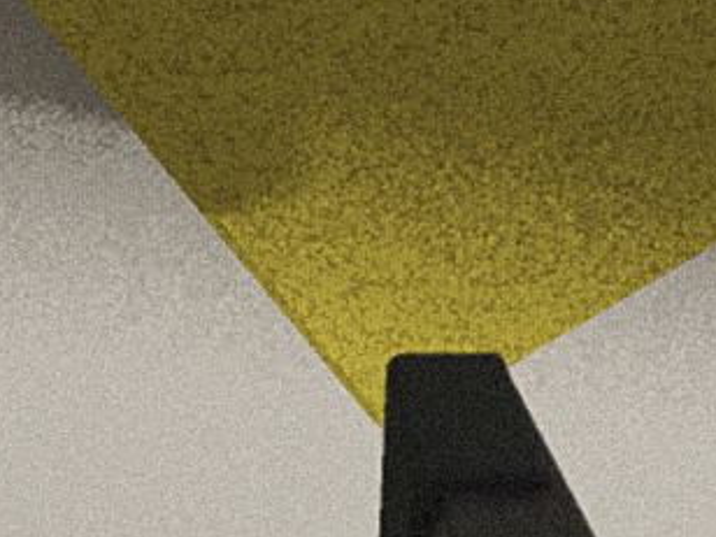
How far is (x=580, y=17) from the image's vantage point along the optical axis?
134mm

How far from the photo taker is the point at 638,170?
143mm

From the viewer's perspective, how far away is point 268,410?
0.183 metres

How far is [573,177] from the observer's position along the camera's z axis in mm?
143

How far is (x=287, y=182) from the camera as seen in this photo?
140mm

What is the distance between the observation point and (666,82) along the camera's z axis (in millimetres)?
138

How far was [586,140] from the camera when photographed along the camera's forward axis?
14.1cm

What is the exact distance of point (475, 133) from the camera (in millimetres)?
139
